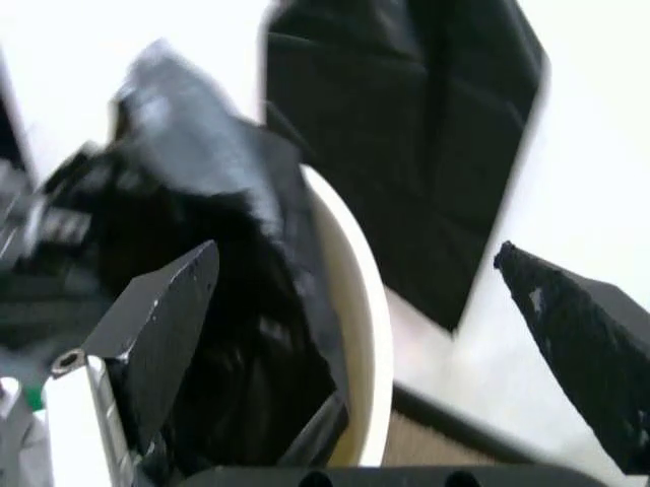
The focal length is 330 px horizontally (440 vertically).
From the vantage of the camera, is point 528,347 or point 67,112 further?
point 67,112

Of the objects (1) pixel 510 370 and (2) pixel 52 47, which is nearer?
(1) pixel 510 370

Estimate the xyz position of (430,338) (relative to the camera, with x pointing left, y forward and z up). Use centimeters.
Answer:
(-17.0, 51.4, -10.9)

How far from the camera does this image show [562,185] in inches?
14.44

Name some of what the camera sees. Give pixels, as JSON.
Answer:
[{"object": "bag", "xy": [266, 279]}]

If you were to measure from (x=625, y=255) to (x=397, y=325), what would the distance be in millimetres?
286

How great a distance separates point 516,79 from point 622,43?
0.096m

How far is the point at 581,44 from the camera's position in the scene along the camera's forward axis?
0.316m

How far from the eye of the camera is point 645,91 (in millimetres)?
311

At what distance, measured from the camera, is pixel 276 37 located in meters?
0.389

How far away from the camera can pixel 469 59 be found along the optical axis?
327 mm

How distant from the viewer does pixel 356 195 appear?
17.31 inches

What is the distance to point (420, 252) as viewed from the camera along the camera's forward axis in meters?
0.427

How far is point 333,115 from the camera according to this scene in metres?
0.407

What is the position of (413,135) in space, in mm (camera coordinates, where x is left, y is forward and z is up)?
(-107, 381, 95)

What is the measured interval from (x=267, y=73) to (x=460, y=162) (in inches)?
9.55

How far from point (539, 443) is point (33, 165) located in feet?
3.701

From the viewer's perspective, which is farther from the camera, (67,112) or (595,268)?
(67,112)
